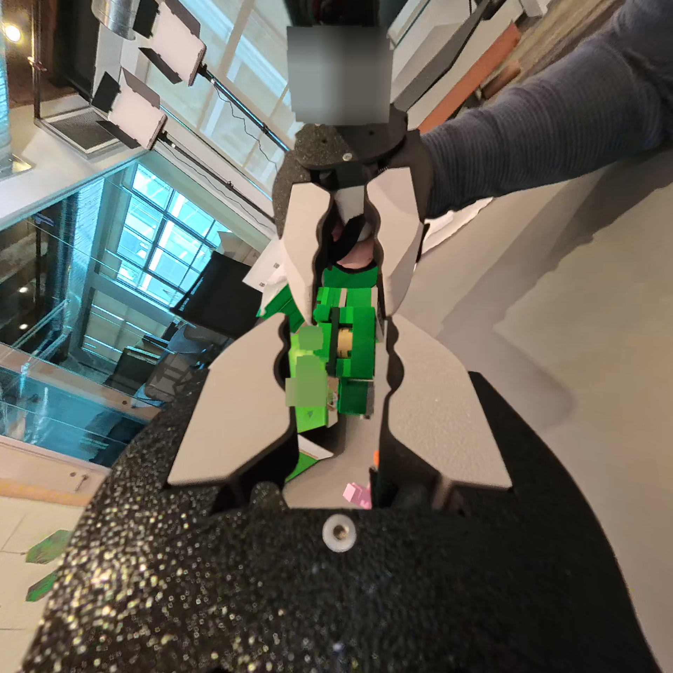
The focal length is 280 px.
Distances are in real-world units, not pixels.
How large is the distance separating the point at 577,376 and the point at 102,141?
4.495 meters

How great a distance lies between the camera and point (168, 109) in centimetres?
353.7

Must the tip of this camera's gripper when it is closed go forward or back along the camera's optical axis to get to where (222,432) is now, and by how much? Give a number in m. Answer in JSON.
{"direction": "back", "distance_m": 0.072}

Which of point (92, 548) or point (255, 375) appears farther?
point (255, 375)

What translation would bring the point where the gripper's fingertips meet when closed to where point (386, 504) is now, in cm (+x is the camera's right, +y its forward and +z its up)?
(4.7, 12.1, -16.6)

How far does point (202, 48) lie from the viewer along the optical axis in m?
1.426

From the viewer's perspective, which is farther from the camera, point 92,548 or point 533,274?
point 533,274

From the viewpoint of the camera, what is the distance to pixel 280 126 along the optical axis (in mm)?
3577

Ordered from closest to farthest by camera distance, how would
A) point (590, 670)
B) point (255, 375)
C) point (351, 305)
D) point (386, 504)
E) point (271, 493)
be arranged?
point (590, 670) < point (271, 493) < point (255, 375) < point (351, 305) < point (386, 504)

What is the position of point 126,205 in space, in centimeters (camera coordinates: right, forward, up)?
(-339.9, 455.9, 212.0)

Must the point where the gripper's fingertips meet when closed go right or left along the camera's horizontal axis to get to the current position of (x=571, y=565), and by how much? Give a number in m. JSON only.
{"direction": "right", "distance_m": 0.041}

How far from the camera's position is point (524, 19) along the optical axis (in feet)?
8.613

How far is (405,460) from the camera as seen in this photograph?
68mm

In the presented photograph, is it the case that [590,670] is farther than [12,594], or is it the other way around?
[12,594]

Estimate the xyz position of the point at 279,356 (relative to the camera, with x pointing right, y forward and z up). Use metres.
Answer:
(-0.020, 0.099, -0.007)

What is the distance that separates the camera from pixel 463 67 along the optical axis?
1.720 feet

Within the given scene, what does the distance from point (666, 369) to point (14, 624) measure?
55.9 cm

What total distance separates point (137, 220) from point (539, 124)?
600.5 centimetres

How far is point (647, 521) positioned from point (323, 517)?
0.657 ft

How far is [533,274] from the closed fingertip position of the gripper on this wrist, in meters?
0.244

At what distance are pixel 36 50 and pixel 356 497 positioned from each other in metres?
4.134

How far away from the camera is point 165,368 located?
11.556ft

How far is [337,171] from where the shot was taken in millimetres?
180

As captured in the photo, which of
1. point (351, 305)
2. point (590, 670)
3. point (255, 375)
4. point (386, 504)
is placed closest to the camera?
point (590, 670)

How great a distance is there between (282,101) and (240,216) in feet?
4.923

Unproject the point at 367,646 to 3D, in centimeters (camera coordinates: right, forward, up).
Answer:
(0.4, 3.8, -4.2)

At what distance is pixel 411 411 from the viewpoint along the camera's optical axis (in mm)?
78
